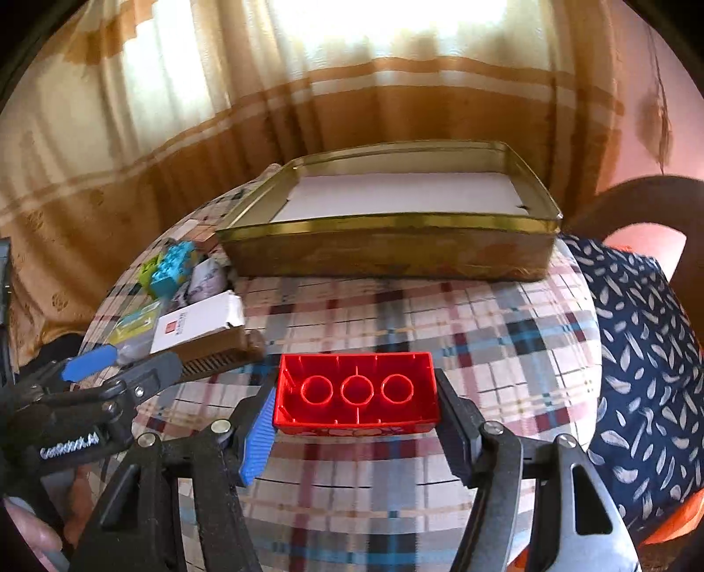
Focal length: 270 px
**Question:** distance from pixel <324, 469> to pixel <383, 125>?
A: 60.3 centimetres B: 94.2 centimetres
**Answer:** A

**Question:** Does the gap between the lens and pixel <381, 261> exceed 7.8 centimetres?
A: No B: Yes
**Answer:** B

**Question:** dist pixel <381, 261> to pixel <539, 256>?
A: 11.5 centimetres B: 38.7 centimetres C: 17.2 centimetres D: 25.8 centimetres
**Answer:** A

